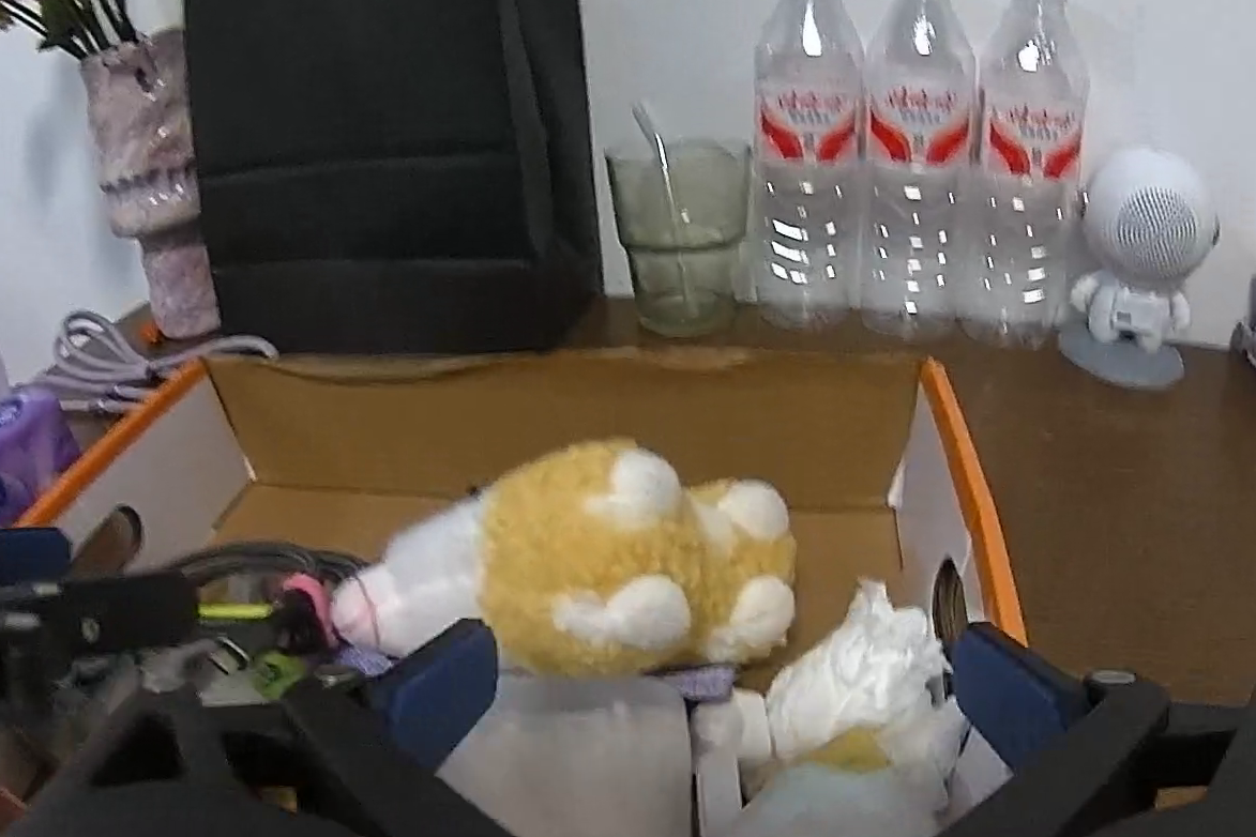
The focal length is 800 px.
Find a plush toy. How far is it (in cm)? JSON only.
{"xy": [585, 558], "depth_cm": 18.4}
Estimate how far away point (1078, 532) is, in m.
0.318
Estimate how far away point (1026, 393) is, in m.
0.420
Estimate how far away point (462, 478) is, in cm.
33.6
